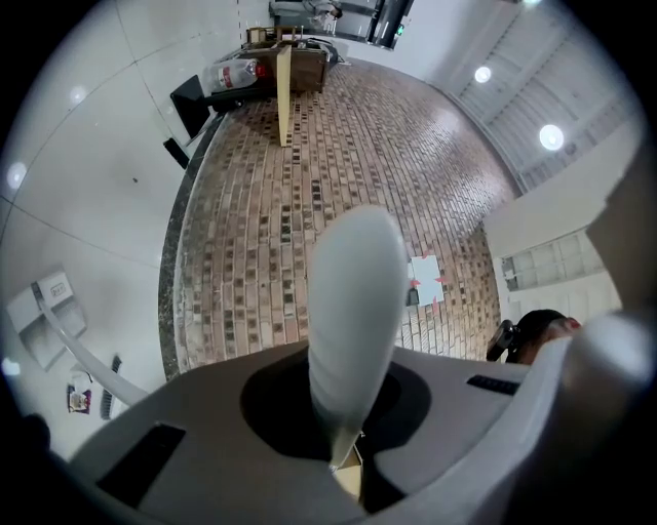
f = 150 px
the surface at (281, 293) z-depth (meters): 0.72
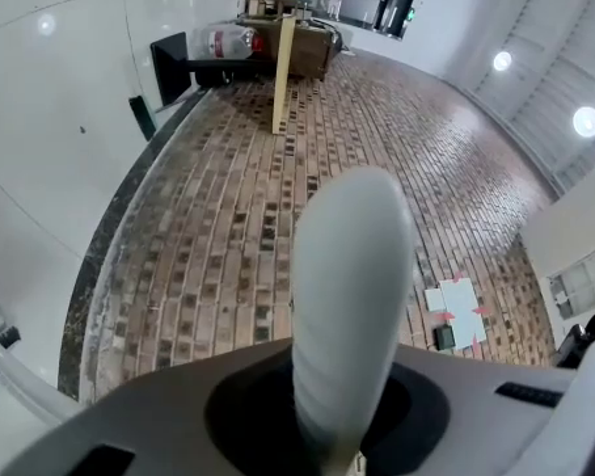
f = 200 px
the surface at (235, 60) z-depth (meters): 0.93
